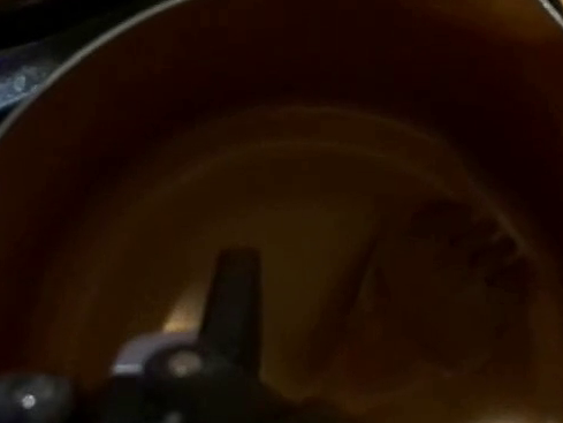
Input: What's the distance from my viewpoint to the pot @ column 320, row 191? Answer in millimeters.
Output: 284 millimeters.
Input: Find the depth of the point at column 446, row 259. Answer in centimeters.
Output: 28.7 centimeters.
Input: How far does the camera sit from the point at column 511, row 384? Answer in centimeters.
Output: 28.3 centimeters.
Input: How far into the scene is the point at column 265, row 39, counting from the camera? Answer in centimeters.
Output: 24.2 centimeters.
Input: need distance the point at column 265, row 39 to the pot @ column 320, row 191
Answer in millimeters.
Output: 62 millimeters.
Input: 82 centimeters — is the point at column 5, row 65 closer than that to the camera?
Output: Yes.
